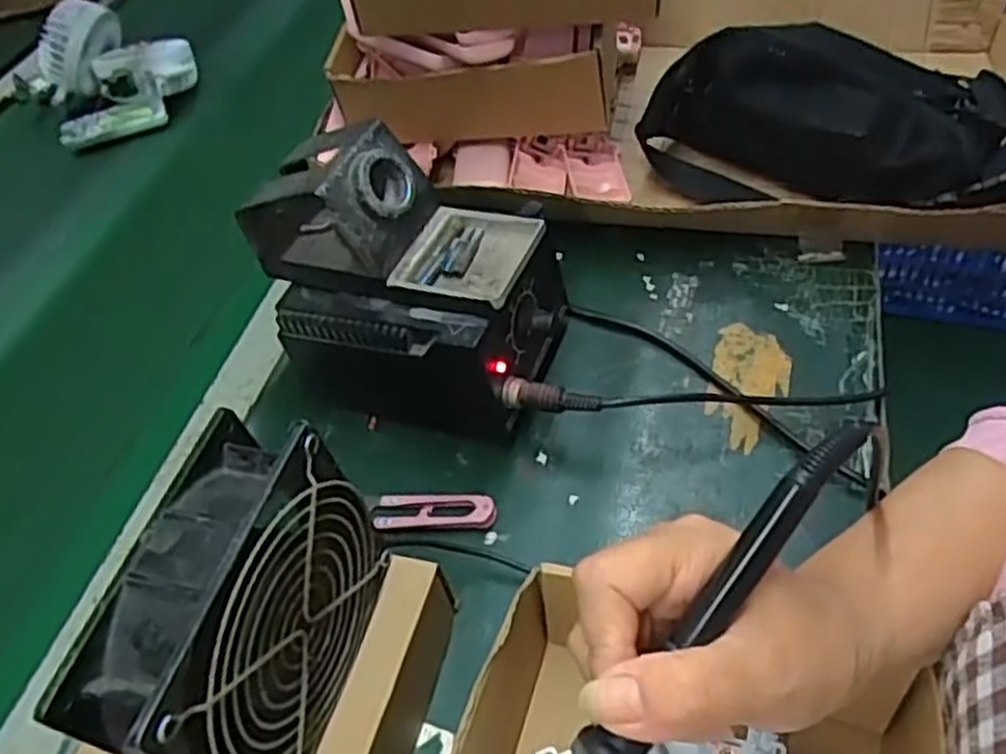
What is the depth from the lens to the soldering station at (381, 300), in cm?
48.6
